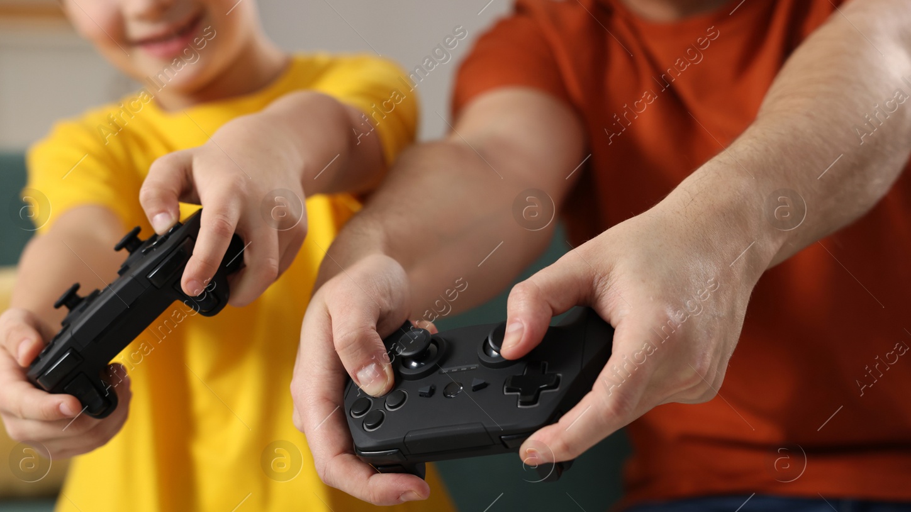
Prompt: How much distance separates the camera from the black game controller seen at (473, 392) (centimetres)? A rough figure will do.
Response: Approximately 64 centimetres.

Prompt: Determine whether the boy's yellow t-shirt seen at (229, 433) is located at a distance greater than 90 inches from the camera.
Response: no

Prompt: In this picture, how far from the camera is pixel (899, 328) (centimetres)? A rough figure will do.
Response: Close to 92 centimetres.

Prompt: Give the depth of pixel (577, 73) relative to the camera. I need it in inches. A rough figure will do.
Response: Around 40 inches.

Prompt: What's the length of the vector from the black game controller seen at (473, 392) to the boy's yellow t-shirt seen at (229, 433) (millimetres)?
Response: Roughly 298 millimetres in a straight line.

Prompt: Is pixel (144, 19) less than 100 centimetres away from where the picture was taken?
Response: yes

